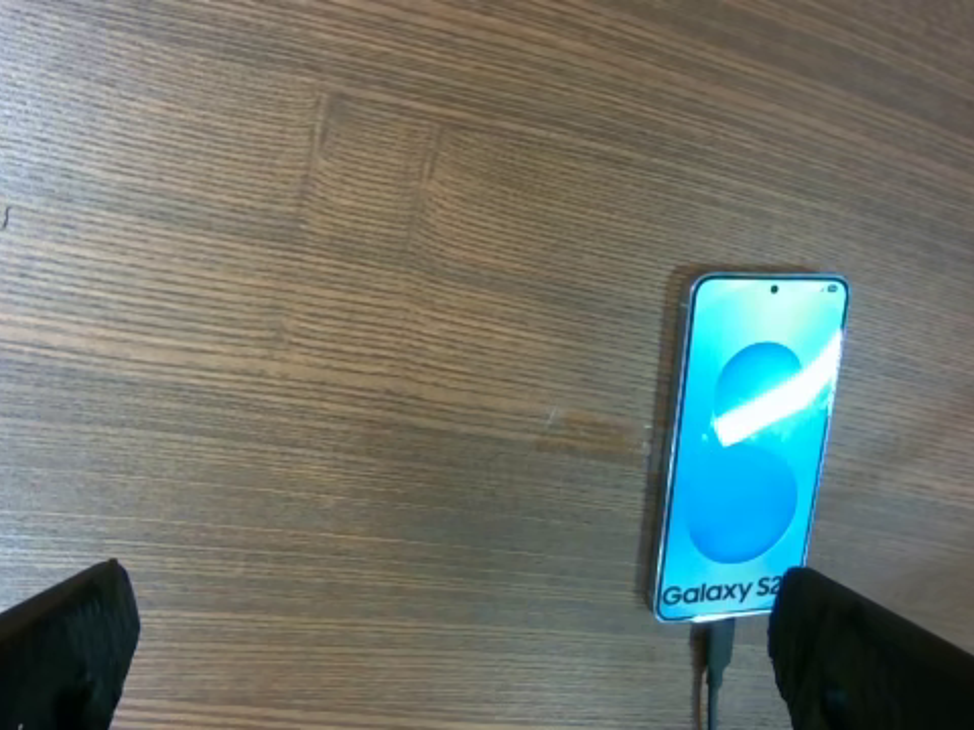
### Straight-line distance, gripper fingertips to the phone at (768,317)?
About 0.202m from the phone.

